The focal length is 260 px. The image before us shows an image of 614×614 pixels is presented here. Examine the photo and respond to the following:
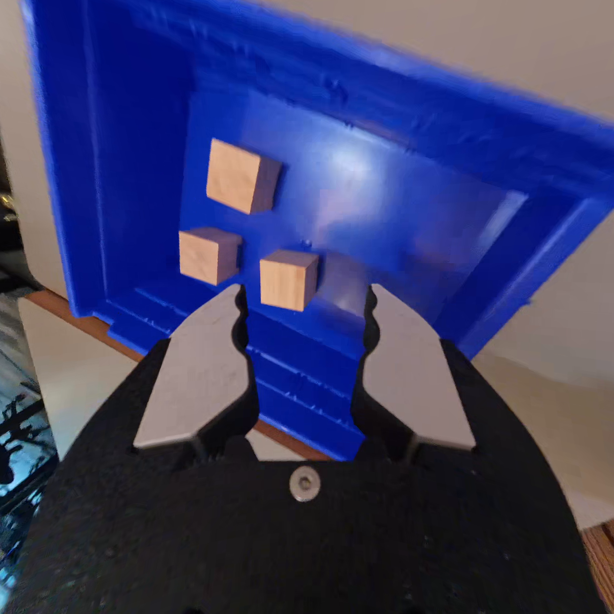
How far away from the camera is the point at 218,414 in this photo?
0.07 m

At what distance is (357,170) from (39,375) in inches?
24.58

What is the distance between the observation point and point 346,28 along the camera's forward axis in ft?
0.55

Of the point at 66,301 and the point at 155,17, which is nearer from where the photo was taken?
the point at 155,17

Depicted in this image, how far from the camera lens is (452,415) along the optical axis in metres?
0.07

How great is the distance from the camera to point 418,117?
0.401 ft

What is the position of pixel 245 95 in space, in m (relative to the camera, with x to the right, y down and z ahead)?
(-0.047, -0.161, 0.197)

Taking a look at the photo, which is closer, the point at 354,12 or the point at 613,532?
the point at 354,12

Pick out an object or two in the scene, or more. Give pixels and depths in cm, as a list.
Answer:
- bin (109, 186): 18.7 cm

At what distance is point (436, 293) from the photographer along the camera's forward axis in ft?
0.70

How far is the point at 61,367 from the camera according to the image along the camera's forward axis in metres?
0.43

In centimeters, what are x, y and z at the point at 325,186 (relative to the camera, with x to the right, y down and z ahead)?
(1.5, -9.7, 20.7)

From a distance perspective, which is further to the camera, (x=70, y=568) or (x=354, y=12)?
(x=354, y=12)

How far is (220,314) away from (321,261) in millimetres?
149

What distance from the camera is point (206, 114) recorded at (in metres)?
0.21

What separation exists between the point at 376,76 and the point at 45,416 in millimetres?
3658

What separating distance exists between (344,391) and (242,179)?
191 mm

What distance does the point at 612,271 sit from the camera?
0.581 ft
